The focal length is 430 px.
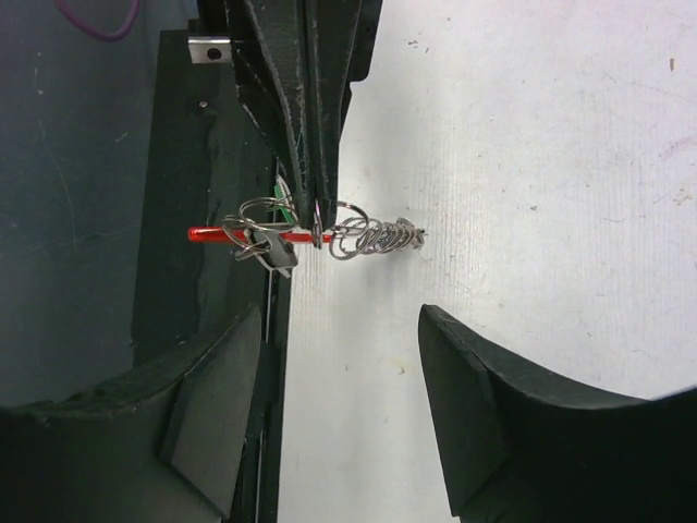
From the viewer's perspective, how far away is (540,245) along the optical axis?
0.39 m

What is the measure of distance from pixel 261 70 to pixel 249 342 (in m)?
0.10

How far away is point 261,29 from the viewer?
0.13m

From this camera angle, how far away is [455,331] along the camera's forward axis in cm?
11.4

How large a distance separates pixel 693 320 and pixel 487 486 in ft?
1.28

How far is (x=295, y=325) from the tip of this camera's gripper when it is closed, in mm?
261

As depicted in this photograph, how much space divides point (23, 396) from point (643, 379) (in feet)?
1.91

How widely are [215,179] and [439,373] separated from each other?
368 mm

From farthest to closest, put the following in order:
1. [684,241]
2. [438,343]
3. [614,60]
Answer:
[614,60], [684,241], [438,343]

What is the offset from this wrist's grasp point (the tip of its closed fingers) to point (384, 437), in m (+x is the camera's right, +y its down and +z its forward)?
(0.037, 0.139, 0.232)

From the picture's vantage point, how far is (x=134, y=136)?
447 millimetres

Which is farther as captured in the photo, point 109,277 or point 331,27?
point 109,277

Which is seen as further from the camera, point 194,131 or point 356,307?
point 194,131

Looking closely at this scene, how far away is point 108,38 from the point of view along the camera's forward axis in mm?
463

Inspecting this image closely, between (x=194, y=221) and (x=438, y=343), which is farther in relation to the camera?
(x=194, y=221)

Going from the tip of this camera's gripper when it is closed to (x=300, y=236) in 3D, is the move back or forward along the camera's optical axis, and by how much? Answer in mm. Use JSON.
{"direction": "forward", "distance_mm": 23}

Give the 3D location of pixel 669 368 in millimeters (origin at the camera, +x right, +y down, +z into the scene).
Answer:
(274, 92, 360)

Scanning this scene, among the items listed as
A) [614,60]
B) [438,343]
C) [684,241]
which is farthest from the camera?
[614,60]

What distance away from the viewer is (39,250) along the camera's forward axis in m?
0.44

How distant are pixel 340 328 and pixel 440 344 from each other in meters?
0.29

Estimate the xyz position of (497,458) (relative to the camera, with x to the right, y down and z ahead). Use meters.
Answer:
(0.026, 0.035, 0.074)

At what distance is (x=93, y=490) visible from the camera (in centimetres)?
5.5

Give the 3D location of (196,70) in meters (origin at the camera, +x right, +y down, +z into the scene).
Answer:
(-0.157, -0.199, 0.447)

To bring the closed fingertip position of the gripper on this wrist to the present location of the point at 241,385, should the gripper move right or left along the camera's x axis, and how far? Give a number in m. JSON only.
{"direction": "left", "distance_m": 0.027}

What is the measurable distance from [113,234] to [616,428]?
1.557ft

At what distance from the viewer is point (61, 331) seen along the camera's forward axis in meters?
0.43

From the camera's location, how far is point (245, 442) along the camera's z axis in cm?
39.6
